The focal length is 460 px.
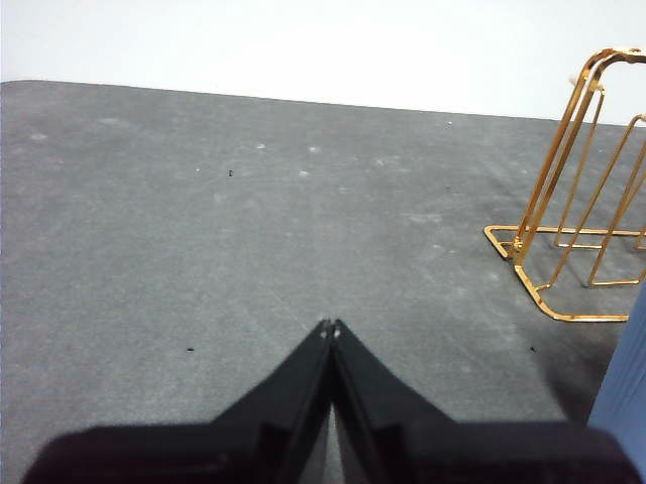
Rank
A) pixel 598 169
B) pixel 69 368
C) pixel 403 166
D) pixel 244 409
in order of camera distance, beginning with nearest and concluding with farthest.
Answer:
1. pixel 244 409
2. pixel 69 368
3. pixel 403 166
4. pixel 598 169

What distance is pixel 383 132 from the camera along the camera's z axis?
2.115 ft

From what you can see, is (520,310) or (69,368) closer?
(69,368)

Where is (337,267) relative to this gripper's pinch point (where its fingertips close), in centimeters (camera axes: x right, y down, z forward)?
(0.6, -0.7, 23.4)

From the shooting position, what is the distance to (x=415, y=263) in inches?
15.10

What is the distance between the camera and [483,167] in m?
0.572

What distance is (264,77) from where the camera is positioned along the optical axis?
717mm

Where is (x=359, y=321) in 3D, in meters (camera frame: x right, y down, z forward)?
(0.020, 0.055, 0.317)

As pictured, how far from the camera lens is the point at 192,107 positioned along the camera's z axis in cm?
65.7

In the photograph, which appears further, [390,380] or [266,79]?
[266,79]

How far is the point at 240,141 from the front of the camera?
57.1cm

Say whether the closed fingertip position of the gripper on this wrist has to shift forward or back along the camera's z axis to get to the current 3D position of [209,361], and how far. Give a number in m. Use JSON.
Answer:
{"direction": "forward", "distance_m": 0.144}

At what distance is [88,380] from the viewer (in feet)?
0.846

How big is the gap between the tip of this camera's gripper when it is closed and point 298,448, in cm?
5.3

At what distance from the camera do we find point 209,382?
0.867ft

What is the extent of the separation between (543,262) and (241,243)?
0.260 metres

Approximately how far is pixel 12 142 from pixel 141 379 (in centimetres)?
39.4

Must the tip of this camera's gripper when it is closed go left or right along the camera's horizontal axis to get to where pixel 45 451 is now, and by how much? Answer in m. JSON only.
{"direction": "left", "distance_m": 0.034}

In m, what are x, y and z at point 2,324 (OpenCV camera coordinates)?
(-0.204, 0.051, 0.286)

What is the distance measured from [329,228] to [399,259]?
0.236 feet

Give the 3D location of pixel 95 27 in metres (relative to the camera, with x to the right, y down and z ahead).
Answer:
(-0.340, -0.312, 0.666)

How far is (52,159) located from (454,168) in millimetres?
448

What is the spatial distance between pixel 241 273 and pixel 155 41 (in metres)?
0.498

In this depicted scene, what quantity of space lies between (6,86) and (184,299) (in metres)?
0.573

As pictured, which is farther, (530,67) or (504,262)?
(530,67)

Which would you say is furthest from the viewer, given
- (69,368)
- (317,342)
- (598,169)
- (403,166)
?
(598,169)

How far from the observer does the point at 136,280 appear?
331 mm
